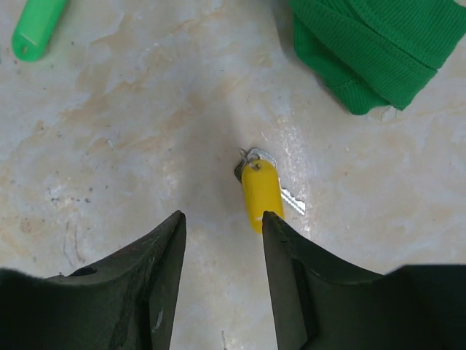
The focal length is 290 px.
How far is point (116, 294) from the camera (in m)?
0.060
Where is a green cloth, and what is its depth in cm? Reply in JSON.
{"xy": [376, 51], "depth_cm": 12.7}
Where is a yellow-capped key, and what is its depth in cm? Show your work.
Pixel: (259, 176)
Edge pixels: (245, 199), (279, 191)
Size in the image = √((279 − 245)² + (199 − 191)²) = 35 px
Actual size ≈ 2.1 cm
Distance = focal length × actual size ÷ size in the image = 290 × 2.1 ÷ 35 = 17.4 cm
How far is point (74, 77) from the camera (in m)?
0.164
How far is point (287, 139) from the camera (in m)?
0.174
